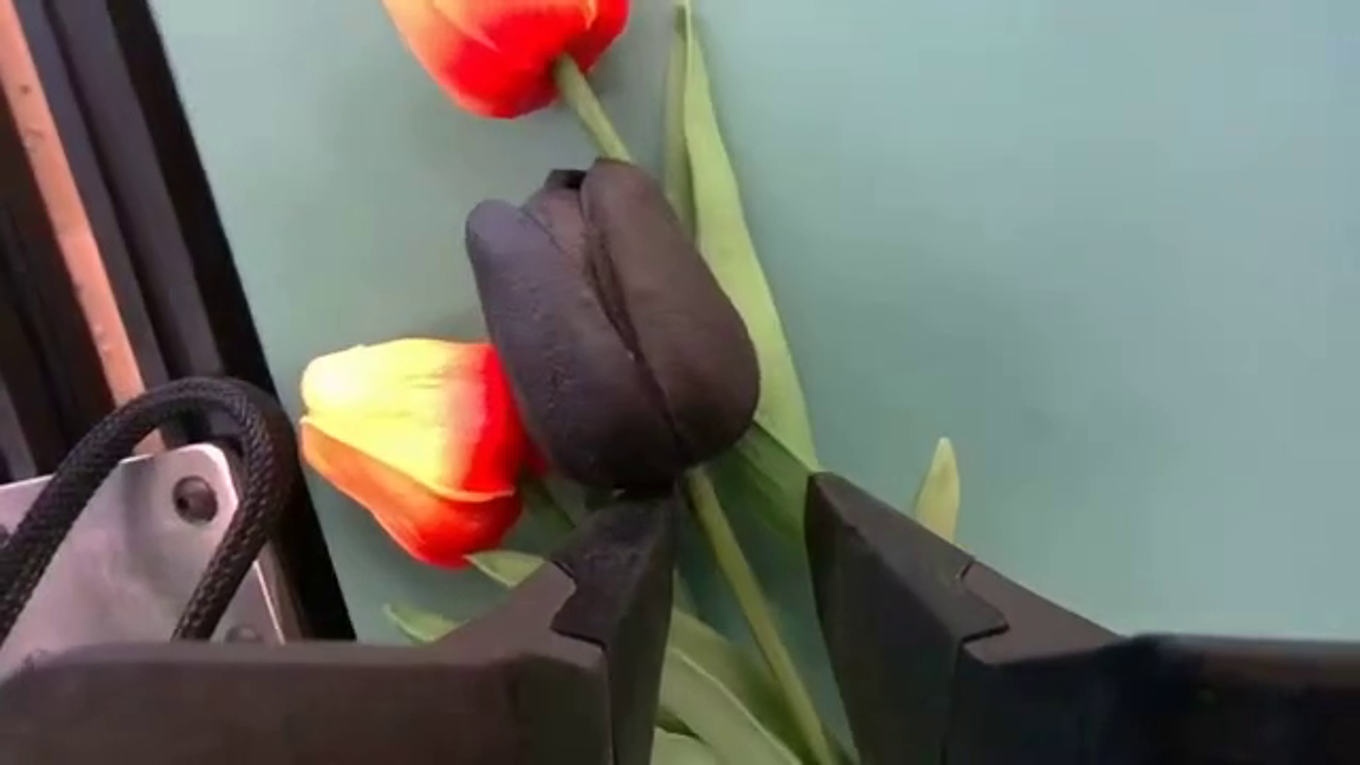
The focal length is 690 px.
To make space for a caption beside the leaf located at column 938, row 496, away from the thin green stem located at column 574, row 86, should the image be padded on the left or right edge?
Right

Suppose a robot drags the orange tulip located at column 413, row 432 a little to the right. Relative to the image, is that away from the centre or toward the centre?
Toward the centre

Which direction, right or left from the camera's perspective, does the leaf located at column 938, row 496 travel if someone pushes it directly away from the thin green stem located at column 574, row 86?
Right

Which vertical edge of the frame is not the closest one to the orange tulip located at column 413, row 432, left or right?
Right

